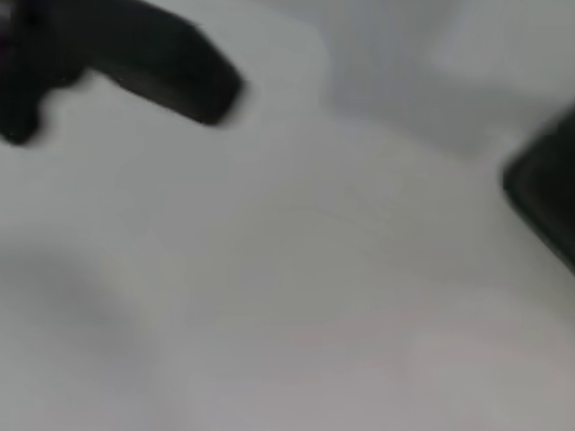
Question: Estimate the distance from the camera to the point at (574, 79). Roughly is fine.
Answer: 311 millimetres

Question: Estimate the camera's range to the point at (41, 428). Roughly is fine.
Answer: 334 millimetres

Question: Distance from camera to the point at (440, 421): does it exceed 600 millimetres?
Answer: no

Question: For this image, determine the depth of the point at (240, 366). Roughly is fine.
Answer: 317 millimetres

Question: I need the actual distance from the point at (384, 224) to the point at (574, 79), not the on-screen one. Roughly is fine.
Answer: 72 millimetres

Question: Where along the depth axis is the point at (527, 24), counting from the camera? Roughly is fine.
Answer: 322 millimetres

